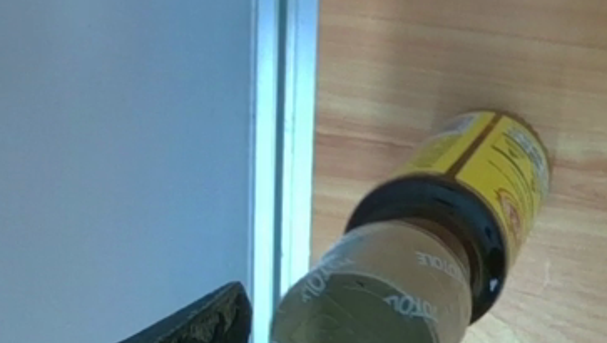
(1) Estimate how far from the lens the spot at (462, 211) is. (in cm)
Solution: 14 centimetres
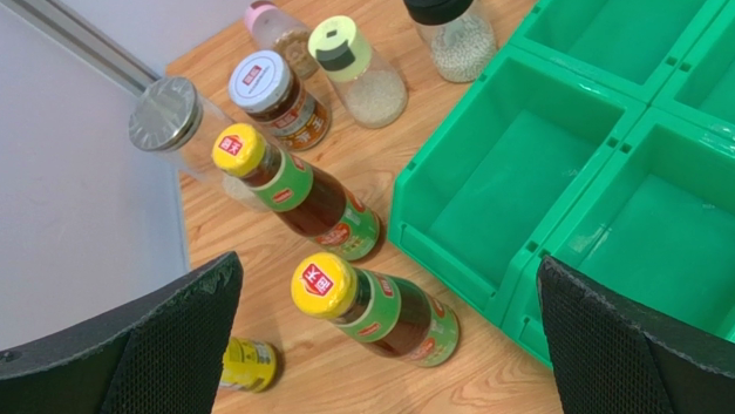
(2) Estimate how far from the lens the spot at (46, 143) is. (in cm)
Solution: 51 centimetres
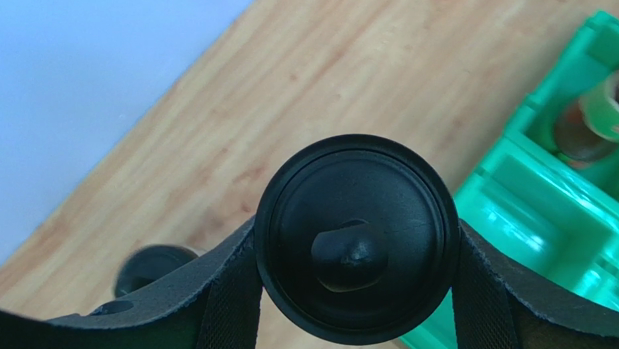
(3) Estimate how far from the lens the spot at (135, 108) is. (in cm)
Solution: 47 centimetres
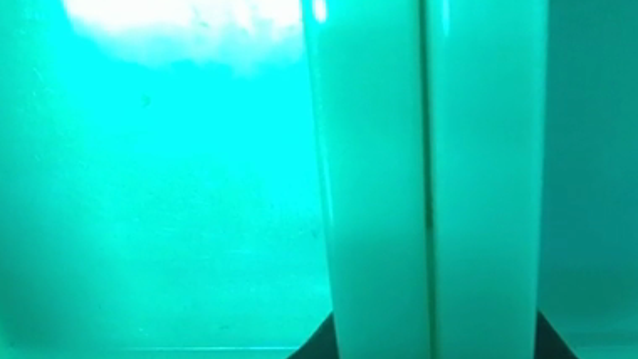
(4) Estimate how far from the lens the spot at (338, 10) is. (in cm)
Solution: 6 centimetres
